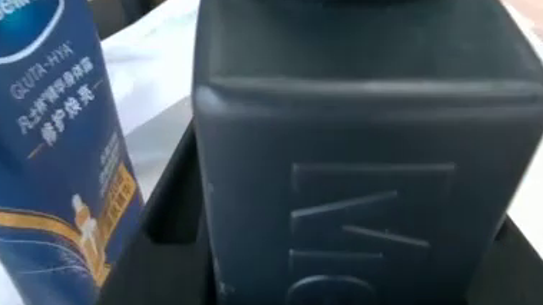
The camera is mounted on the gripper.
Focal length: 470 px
- Give me the range from the camera to the bottle at (356, 135). [centimeters]
= 4.8
- Of point (25, 129) and point (119, 142), is the latter farther from the camera?
= Yes.
- Is point (50, 158) less than 20cm away from where the picture was taken?
= Yes.
- Tell me if point (149, 80) is farther away than point (315, 304).
= Yes.
- Estimate how far from the lens point (131, 281) is. [centimeters]
= 7.5
